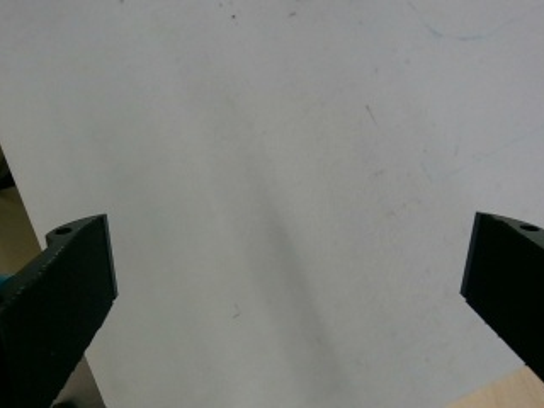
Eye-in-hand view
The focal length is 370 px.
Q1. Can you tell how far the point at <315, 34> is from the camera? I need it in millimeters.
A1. About 257 mm from the camera.

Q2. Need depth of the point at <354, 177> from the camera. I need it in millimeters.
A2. Approximately 246 mm.

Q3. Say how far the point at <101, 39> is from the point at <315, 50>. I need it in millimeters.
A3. Around 152 mm, point to point.

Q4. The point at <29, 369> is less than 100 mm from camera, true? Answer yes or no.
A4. yes

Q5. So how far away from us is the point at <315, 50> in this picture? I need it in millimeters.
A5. The point at <315, 50> sits about 256 mm away.

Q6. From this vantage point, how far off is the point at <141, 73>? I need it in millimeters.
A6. About 252 mm from the camera.

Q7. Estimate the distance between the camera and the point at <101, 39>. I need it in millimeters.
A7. Roughly 255 mm from the viewpoint.

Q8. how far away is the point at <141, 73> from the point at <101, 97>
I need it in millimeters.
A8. That's roughly 33 mm.

